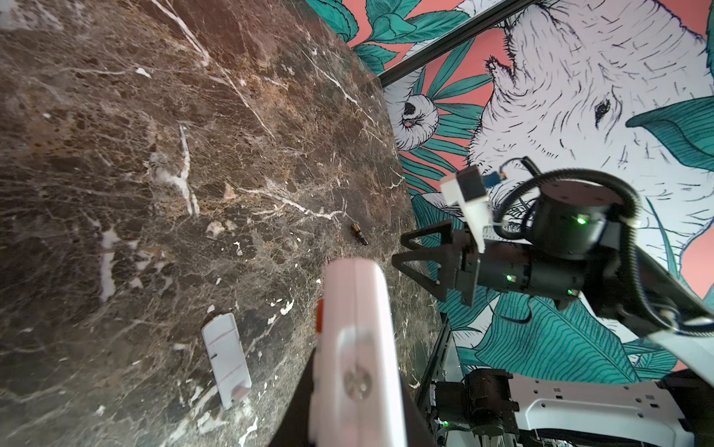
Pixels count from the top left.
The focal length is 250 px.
Query: So how far away from us is the surface at (77, 225) in this picture? Roughly is fine. Say it as you would aloud.
Result: one hundred forty-two millimetres
Query: So how far away from us is the surface at (116, 175) in this picture? Roughly is fine. Say it as you would aloud.
Result: one hundred sixty-two millimetres
Query: So how far away from us is the surface at (517, 93) in this picture? Roughly is fine. Say it as you would aloud.
Result: six hundred sixty-six millimetres
Query: So how far away from us is the surface at (52, 314) in this picture? Roughly is fine. Say it as you would aloud.
Result: one hundred twenty-seven millimetres
Query: So how far away from us is the surface at (85, 279) in this picture? Roughly is fine. Say it as you would aloud.
Result: one hundred forty millimetres
